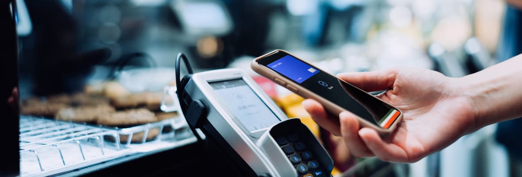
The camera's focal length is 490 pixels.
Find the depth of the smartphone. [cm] 43.8 centimeters.
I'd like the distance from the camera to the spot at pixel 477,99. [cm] 51.1 centimeters.
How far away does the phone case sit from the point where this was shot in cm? 42.1 centimeters.
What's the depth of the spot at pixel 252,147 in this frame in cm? 40.3 centimeters.
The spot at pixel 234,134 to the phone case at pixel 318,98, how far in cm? 7.9 centimeters.
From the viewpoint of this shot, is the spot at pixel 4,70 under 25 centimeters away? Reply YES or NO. NO.
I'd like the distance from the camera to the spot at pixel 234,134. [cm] 40.8 centimeters.
